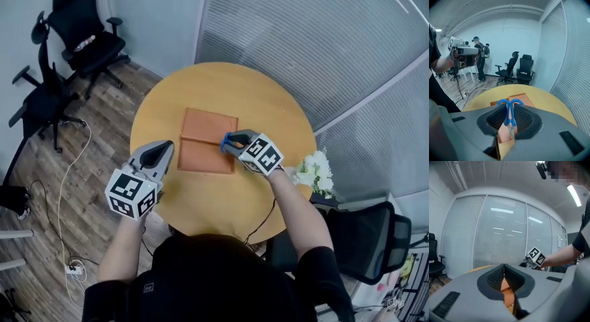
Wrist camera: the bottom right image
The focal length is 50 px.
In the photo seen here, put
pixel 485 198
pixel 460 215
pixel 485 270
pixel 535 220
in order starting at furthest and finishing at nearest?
pixel 535 220 → pixel 485 198 → pixel 460 215 → pixel 485 270

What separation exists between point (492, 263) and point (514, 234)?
0.762 metres

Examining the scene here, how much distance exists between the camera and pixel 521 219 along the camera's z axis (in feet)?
3.539

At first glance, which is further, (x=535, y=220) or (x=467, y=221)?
(x=535, y=220)

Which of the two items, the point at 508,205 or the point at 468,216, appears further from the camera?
the point at 508,205

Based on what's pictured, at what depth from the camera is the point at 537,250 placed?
0.243m

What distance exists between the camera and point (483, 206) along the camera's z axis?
85.1 cm

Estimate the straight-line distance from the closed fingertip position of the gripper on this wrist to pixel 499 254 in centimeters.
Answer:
84.9

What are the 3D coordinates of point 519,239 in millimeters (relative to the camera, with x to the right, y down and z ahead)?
(209, -37, 1036)

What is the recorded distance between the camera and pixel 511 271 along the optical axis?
8.2 centimetres

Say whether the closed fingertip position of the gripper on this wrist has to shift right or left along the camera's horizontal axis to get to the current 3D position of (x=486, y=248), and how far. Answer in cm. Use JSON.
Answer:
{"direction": "left", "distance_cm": 44.4}

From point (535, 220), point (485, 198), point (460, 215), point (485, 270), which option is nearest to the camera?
point (485, 270)

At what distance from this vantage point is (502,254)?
0.927m

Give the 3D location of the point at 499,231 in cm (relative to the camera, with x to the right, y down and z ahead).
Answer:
(-20.4, -20.9, 93.0)

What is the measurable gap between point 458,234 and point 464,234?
16.1cm

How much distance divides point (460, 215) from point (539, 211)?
2220 mm

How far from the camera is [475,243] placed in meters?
0.793

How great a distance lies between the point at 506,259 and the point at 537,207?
182.7cm

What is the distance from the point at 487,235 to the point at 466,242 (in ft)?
1.609

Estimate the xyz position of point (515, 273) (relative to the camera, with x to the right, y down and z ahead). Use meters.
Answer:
(0.012, 0.054, 0.071)

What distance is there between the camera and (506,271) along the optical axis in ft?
0.314

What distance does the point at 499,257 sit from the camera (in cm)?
91.0

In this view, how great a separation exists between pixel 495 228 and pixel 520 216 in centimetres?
66.8

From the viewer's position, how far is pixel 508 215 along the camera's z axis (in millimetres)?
998

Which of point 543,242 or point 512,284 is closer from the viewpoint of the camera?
point 512,284

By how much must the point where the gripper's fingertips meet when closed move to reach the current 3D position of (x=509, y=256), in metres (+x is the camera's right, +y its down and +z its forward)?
(0.017, 0.265, 0.854)

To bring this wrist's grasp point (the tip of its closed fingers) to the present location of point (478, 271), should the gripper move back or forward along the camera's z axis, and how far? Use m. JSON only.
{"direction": "back", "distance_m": 0.047}
